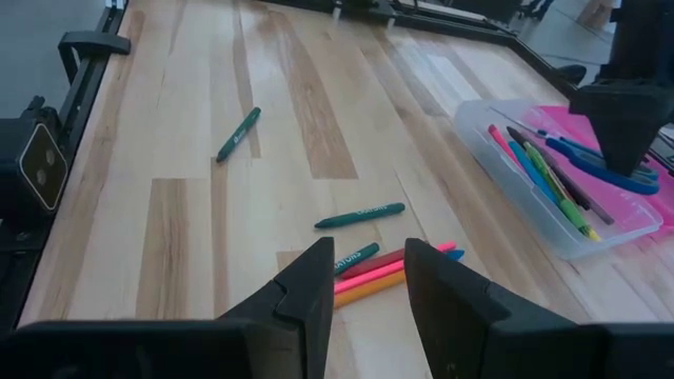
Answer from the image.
If the green pen at (239, 133) were pushed sideways until it fit snugly against the scissors at (586, 158), which way would it travel in the photo, right or left?
Right.
Using clock directions with 12 straight ahead, is the scissors at (586, 158) nearer 3 o'clock or 9 o'clock for someone behind the camera facing the same way?
3 o'clock.
Hauling the green crayon at (371, 248) over to the green pen at (239, 133), which side of the green crayon at (371, 248) is the leading side, left or right?
Left.
Trimming the picture strip by strip from its bottom, does the green crayon at (371, 248) survive longer than the green pen at (239, 133)?
No.
